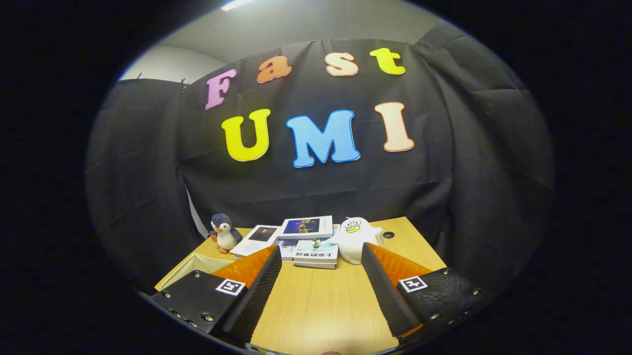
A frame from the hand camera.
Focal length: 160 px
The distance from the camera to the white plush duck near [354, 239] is 49cm.
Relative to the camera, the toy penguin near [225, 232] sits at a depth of 61cm.
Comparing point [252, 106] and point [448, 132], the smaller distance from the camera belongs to point [448, 132].
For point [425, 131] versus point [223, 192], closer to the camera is point [425, 131].
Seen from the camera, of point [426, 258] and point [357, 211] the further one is point [357, 211].
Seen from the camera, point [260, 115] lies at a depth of 79cm.
